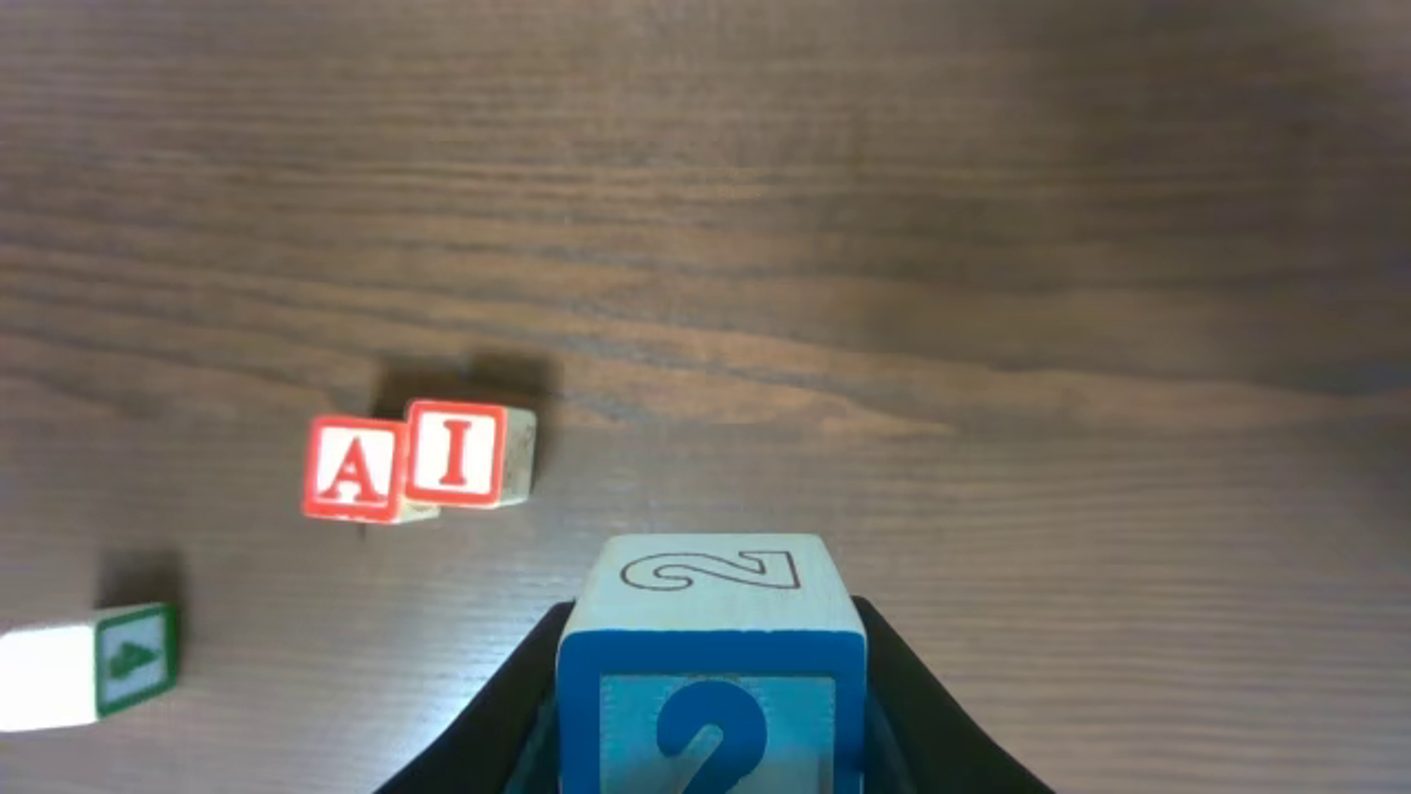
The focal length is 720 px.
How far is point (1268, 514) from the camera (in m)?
0.22
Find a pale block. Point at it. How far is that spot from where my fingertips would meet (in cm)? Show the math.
Where the fingertips would meet: at (697, 656), depth ≈ 9.5 cm
Pale block: at (472, 437), depth ≈ 20.9 cm
Ahead = object depth − fingertip depth = 20.9 − 9.5 = 11.4 cm
Right of the fingertips ≈ -6.6 cm
Down from the fingertips ≈ -2.2 cm
Total distance = √(ahead² + right² + down²) = √(11.4² + (-6.6)² + (-2.2)²) = 13.4 cm
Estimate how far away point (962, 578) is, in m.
0.22
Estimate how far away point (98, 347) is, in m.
0.25
